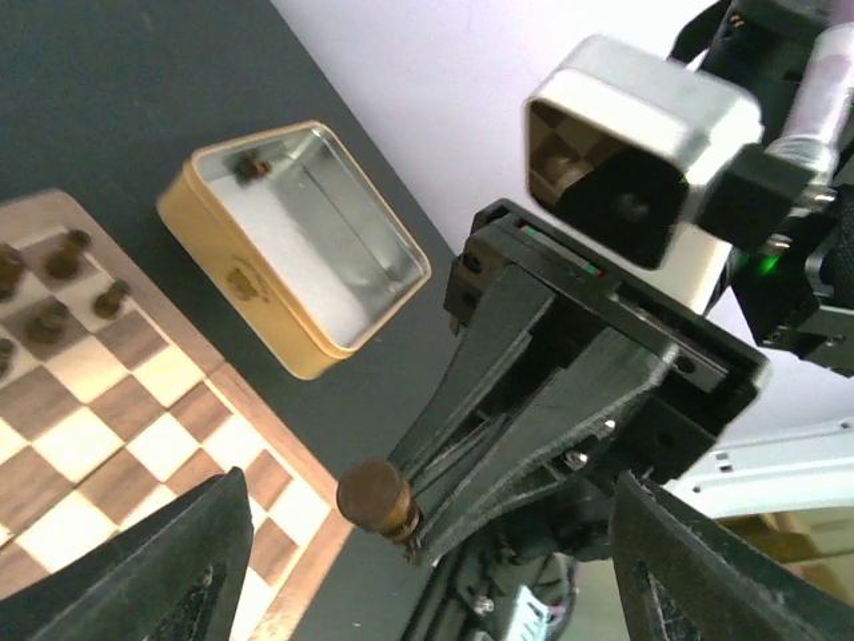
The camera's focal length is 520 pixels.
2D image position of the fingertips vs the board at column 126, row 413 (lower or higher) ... lower
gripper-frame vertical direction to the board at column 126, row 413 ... down
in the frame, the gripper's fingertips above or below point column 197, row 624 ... above
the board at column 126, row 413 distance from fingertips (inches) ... 10
